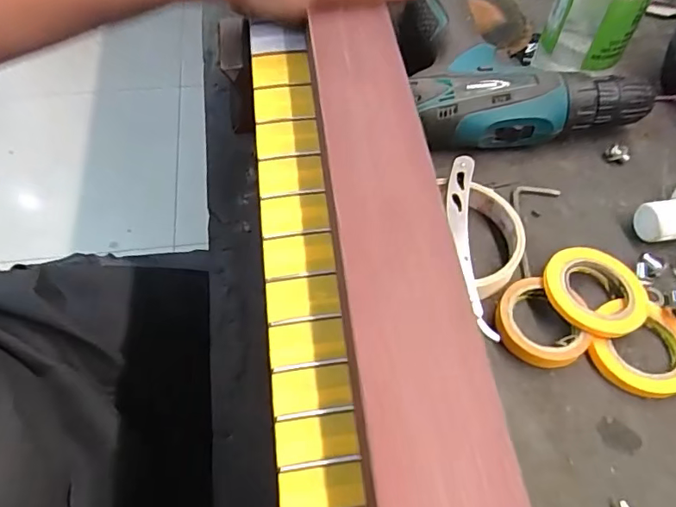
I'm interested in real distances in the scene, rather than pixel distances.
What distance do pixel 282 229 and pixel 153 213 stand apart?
1.493 meters

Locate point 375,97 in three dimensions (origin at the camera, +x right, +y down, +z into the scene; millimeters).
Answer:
(20, -82, 268)

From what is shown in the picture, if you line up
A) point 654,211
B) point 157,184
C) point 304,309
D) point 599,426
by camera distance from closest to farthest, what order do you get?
point 304,309, point 599,426, point 654,211, point 157,184

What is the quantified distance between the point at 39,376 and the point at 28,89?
1.245 m

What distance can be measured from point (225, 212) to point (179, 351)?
0.197 meters

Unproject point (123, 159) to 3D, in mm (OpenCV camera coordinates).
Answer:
(-649, -286, 1544)

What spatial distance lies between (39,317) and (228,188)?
224 millimetres

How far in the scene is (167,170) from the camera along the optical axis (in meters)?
1.589

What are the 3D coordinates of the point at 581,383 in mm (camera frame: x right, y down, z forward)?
(135, 72, 282)

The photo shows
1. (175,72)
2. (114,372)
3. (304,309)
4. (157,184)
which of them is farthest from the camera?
(157,184)

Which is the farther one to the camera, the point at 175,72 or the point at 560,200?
the point at 175,72

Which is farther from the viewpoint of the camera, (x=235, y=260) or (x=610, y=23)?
(x=610, y=23)

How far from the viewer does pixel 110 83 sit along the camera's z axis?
143.0 cm

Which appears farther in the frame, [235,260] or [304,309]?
[235,260]

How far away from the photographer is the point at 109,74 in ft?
4.628

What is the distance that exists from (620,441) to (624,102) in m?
0.235

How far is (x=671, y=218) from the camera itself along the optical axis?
32.2 centimetres

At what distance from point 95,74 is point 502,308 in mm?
1456

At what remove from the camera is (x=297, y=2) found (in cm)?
32.0

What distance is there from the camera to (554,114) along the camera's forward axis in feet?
1.156

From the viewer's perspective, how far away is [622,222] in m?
0.348

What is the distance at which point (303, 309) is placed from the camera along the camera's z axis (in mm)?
232

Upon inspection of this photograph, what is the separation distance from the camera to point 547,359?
0.919 ft
